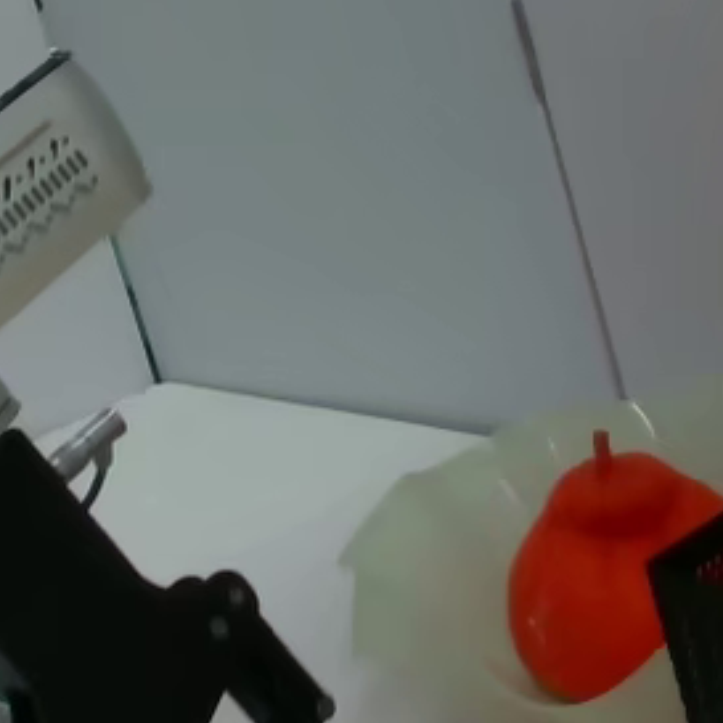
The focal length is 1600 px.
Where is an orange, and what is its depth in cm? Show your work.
Pixel: (599, 578)
Endpoints: (540, 687), (664, 464)
Size in pixels = sqrt((664 - 540)**2 + (687 - 464)**2) = 255 px
Real size ~ 8.5 cm
Distance = focal length * real size / size in pixels = 1600 * 8.5 / 255 = 53.3 cm
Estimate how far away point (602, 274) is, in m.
0.691
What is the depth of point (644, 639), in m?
0.504
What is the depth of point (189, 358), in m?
1.010
